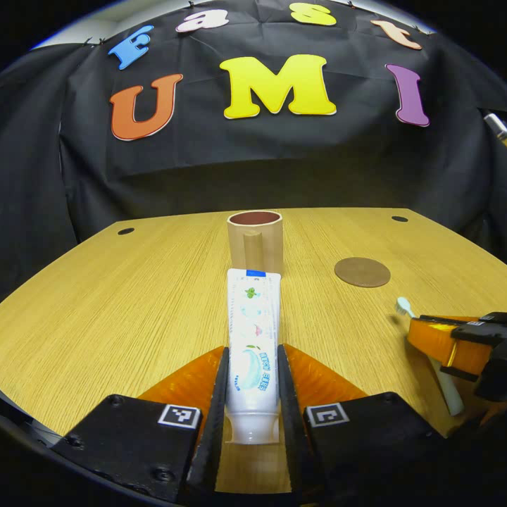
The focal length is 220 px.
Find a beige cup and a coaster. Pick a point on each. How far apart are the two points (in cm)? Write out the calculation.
Beige cup: at (255, 226), depth ≈ 23.9 cm
Coaster: at (361, 272), depth ≈ 29.7 cm
Difference in the image plane ≈ 16.5 cm
Depth difference = 29.7 - 23.9 = 5.8 cm
Total distance = √(difference in the image plane² + depth difference²) = √(16.5² + 5.8²) = 17.5 cm
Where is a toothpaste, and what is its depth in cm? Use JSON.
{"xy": [252, 393], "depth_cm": 10.5}
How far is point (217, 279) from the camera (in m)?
0.308
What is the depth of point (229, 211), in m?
0.647
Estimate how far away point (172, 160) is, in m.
0.593
